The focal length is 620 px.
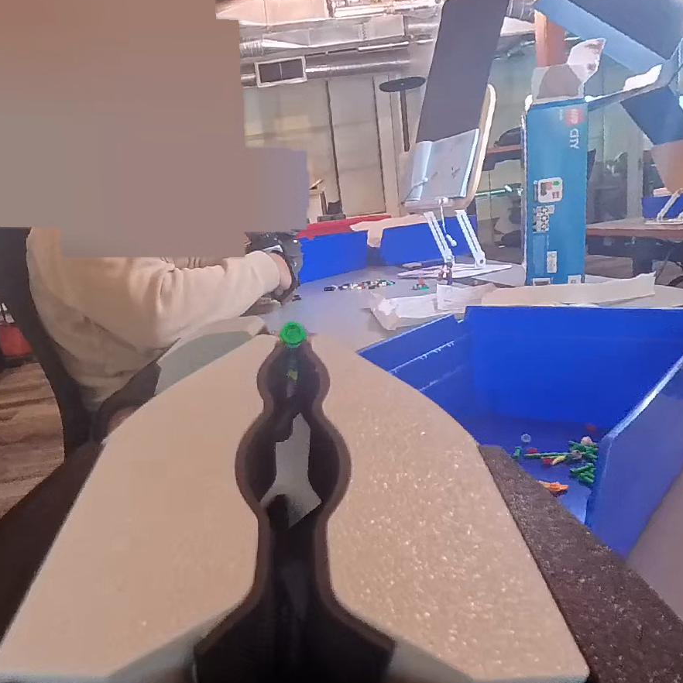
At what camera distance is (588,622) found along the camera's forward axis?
7.0 centimetres

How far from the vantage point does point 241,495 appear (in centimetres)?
8.5

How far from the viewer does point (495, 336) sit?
0.59 m

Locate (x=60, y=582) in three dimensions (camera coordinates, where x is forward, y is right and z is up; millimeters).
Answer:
(70, -34, -29)

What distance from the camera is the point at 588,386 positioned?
547 millimetres

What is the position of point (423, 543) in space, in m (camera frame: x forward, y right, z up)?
(0.079, 0.010, -0.027)

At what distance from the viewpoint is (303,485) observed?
7.02 inches

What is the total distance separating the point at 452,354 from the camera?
572mm

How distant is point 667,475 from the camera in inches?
16.07

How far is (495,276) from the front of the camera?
1.26 m

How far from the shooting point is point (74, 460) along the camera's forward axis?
8.9 cm
